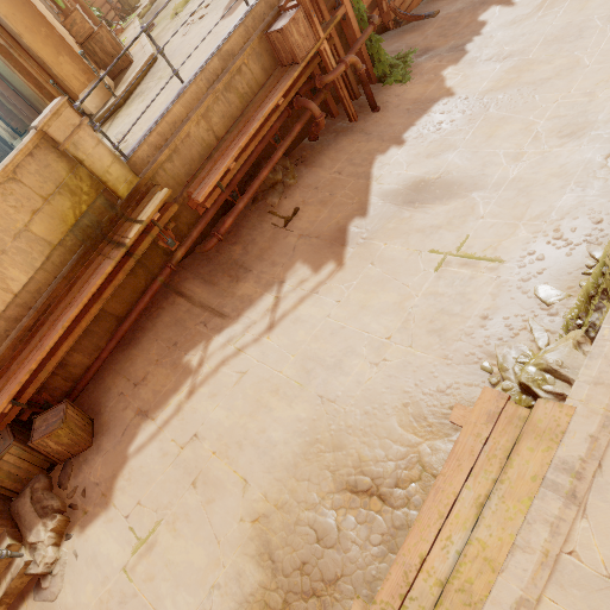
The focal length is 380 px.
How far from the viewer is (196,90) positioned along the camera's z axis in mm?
7016

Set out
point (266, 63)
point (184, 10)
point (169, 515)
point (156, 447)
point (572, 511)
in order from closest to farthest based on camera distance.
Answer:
point (572, 511), point (169, 515), point (156, 447), point (266, 63), point (184, 10)

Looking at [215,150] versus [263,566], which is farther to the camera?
[215,150]

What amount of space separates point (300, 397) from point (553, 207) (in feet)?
14.3

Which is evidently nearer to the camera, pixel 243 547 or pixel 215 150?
pixel 243 547

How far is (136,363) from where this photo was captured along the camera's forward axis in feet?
20.9

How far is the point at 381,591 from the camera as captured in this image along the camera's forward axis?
124 inches

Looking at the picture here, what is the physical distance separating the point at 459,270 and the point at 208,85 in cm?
552

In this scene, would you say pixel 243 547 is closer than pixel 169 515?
Yes

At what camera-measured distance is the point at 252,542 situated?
13.2ft

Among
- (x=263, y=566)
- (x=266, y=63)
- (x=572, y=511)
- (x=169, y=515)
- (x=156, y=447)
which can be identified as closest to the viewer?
(x=572, y=511)

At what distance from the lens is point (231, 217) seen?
24.8ft

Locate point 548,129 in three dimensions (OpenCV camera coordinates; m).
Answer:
(4.05, -2.91, 6.89)

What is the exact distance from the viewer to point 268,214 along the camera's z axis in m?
7.89

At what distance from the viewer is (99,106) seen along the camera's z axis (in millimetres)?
9349

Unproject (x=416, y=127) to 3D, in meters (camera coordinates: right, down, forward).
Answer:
(2.26, -3.60, 8.27)

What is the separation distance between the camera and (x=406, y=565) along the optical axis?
317cm

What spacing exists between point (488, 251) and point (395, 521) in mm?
3838

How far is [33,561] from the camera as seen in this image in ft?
14.6

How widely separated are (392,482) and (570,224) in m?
4.05

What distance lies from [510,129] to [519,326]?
4.49 meters

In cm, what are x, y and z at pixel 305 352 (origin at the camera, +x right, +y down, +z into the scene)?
(-2, 71, 555)

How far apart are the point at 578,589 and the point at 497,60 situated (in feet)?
32.2
